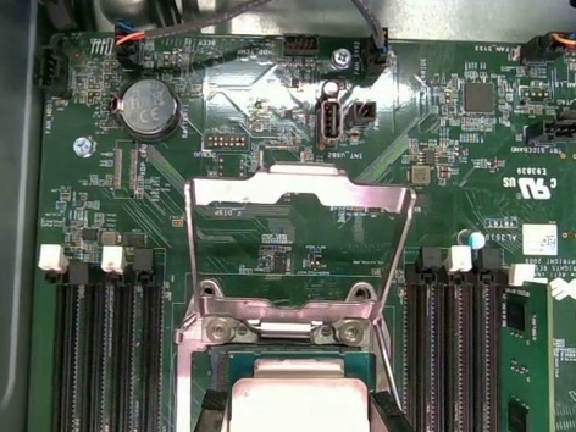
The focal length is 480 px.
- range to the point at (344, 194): 12.8 cm.
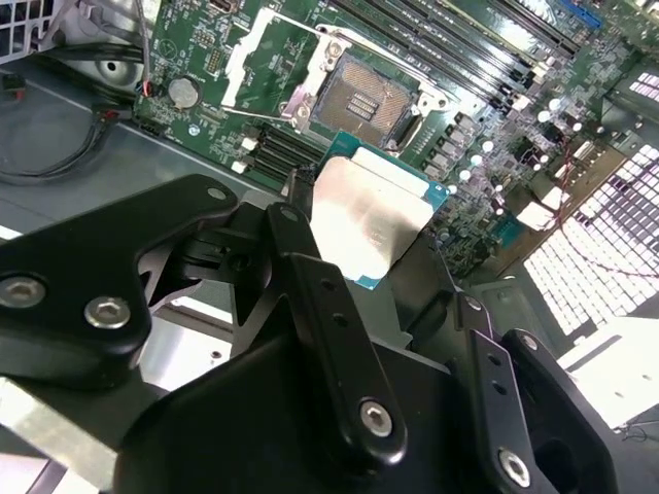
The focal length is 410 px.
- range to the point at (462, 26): 25.2 cm.
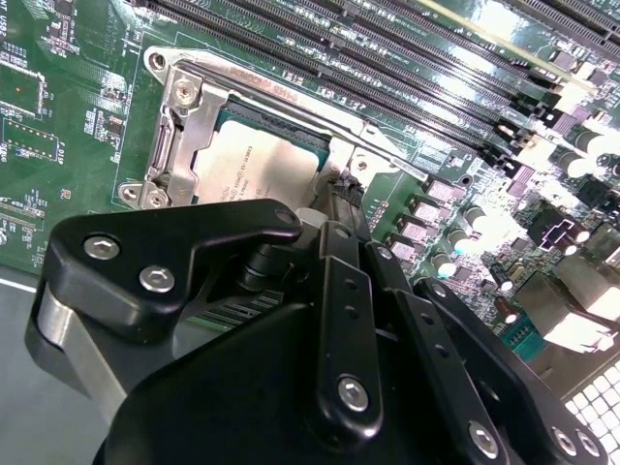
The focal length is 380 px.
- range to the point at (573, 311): 15.7 cm.
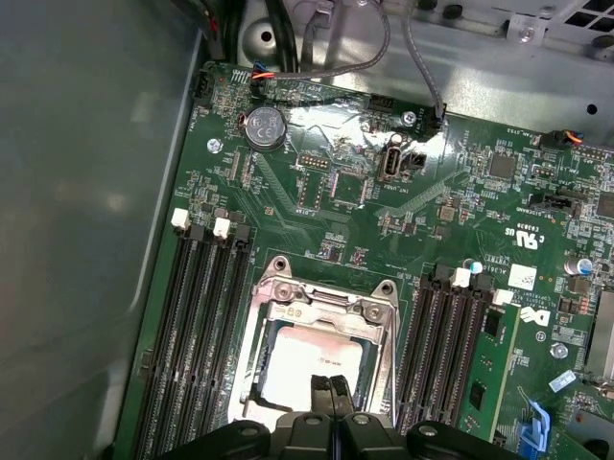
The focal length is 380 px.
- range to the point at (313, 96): 19.6 cm.
